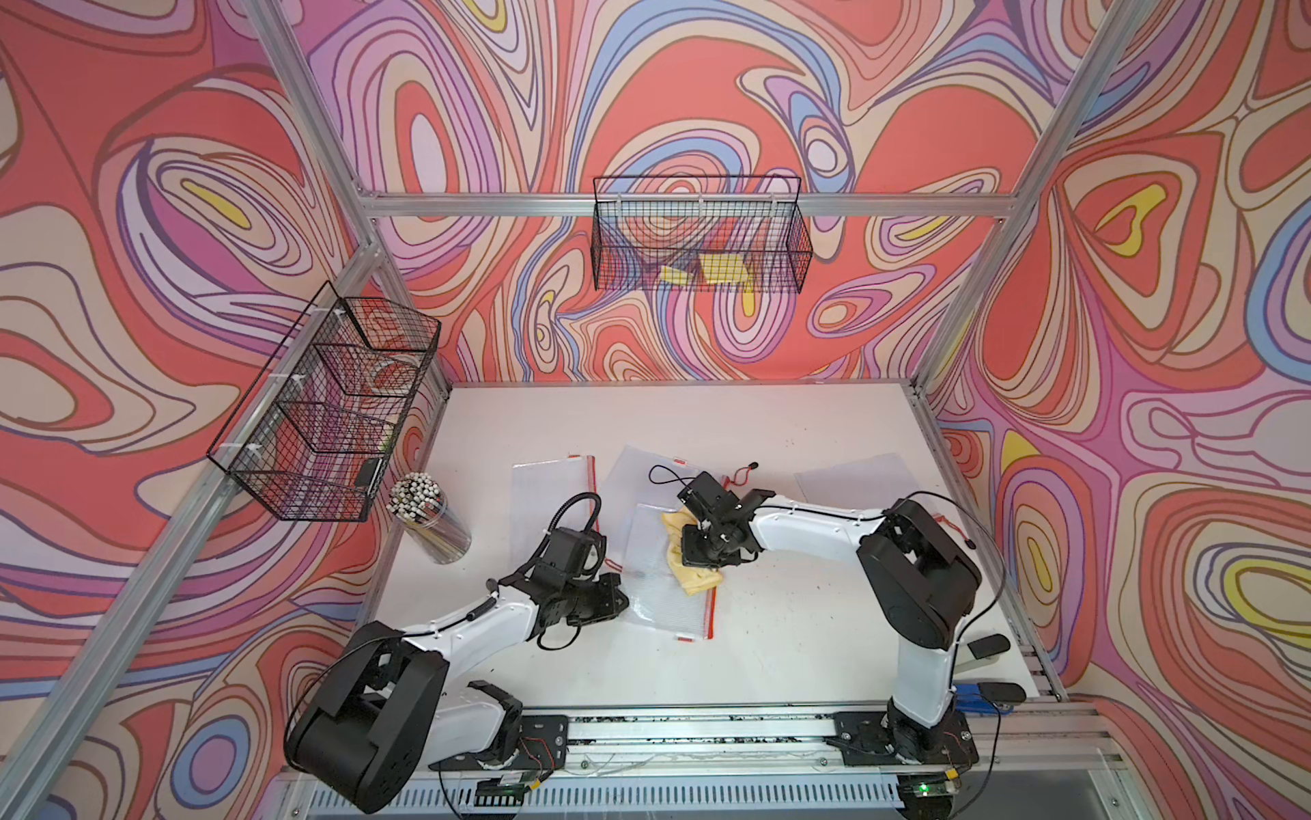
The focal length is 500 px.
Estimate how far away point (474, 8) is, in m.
0.723
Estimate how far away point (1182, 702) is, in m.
0.646
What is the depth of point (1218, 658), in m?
0.606
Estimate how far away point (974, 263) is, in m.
1.022
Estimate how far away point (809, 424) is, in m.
1.144
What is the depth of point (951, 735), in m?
0.748
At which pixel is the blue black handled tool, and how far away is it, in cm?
(978, 705), 77.2 cm
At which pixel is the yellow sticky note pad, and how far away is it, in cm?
(718, 266), 91.5 cm
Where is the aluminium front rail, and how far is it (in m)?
(1048, 739), 0.767 m
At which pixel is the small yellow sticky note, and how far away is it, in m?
(671, 275), 0.839 m
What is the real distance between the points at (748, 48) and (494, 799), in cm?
118.4
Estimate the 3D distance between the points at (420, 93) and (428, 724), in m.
0.884
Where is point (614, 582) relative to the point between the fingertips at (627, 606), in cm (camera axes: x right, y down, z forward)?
-1.7, -6.5, -7.9
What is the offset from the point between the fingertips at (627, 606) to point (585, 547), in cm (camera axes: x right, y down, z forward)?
-5.4, -13.4, -13.5
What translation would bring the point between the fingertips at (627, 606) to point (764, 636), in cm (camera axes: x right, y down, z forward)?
23.5, 4.7, -1.3
